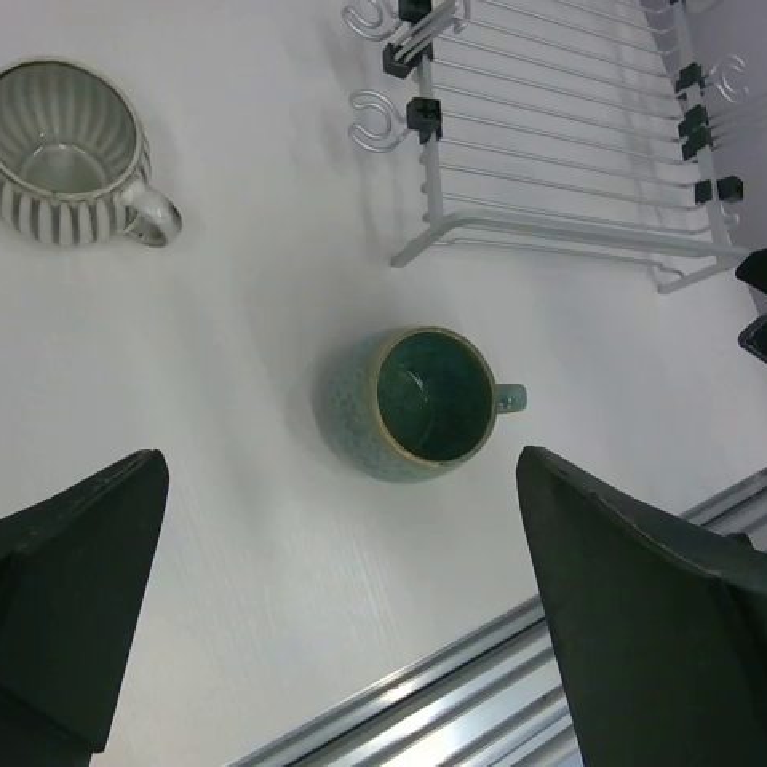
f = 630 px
fingertip plane to the grey ribbed cup at pixel (59,152) (centimeters): 29
sideways alignment to the grey ribbed cup at pixel (59,152) (centimeters; positive means right): -18
